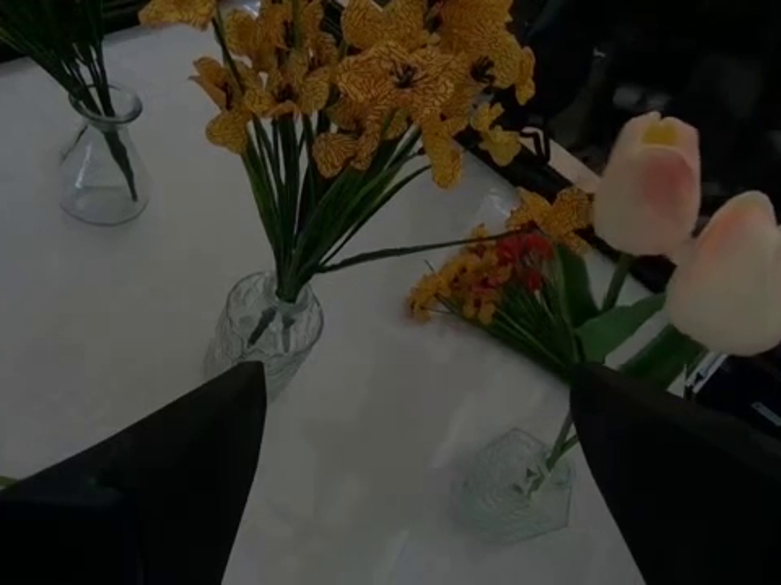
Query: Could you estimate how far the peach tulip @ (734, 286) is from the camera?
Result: 16.7 cm.
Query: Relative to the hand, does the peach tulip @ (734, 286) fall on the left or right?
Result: Right.
